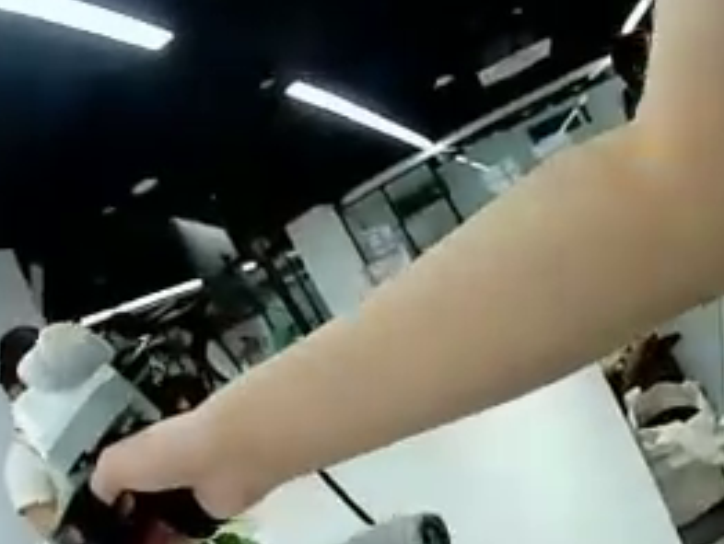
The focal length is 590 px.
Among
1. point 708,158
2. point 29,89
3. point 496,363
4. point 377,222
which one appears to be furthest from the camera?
point 377,222

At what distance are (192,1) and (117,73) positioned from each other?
0.559 m

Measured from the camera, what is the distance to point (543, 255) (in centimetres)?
20.4

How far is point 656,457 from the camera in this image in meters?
0.804

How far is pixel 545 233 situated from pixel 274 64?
3.808m

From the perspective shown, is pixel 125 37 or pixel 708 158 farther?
pixel 125 37

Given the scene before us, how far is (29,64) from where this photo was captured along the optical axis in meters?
2.398

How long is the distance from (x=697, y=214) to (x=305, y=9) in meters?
3.553

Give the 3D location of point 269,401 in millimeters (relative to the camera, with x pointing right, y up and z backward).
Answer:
(-41, -54, -244)

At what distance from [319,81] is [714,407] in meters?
3.804

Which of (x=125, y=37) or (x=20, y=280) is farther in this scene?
(x=20, y=280)

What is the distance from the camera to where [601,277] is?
0.197m

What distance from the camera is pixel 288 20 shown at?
3348 mm

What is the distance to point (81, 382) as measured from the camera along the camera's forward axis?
0.280 meters

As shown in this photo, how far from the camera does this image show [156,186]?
419.4 cm

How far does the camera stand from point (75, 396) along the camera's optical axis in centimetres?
27.5

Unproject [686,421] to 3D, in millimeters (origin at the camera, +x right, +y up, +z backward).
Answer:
(534, -240, -838)

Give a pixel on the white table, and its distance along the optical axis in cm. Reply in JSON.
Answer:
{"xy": [565, 506], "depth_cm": 72.0}
